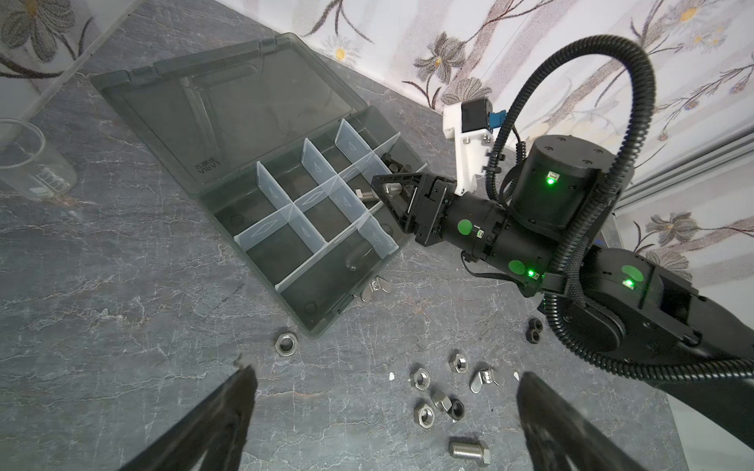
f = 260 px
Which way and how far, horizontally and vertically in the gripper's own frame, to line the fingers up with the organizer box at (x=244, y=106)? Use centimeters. 20.8cm to the left, then 6.9cm up
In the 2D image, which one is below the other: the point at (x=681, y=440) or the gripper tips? the point at (x=681, y=440)
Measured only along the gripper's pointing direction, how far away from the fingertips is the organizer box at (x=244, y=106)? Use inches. around 14.8in
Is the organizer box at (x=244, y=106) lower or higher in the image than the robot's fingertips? higher
